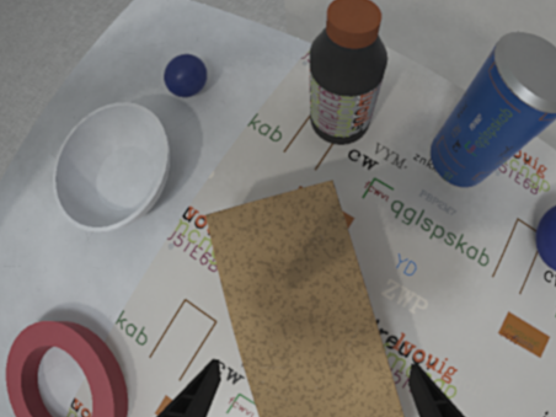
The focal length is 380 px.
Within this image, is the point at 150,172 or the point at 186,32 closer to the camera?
the point at 150,172

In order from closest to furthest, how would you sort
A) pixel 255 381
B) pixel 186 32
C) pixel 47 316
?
pixel 255 381 < pixel 47 316 < pixel 186 32

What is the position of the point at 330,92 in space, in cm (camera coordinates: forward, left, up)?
(22.4, -3.1, 7.2)

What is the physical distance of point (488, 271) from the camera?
25.5 centimetres

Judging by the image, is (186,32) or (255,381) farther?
(186,32)

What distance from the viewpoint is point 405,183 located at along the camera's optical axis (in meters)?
0.279

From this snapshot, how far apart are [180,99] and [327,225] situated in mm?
185

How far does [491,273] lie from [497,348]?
0.059 meters

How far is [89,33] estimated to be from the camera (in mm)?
1450

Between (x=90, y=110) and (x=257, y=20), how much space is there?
1227 mm

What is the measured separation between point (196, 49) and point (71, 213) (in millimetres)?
184

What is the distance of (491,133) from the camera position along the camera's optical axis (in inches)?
7.46

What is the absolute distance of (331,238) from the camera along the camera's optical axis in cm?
21.9

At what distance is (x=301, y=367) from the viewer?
0.201 meters

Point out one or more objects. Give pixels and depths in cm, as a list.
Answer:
- bowl [111,167]: 30.2 cm
- can [503,108]: 16.7 cm
- bottle [346,70]: 20.4 cm
- box [304,315]: 20.9 cm

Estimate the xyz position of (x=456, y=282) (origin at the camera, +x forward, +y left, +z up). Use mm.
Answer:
(256, -133, -56)

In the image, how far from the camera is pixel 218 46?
33.0 cm

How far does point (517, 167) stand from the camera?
274 mm
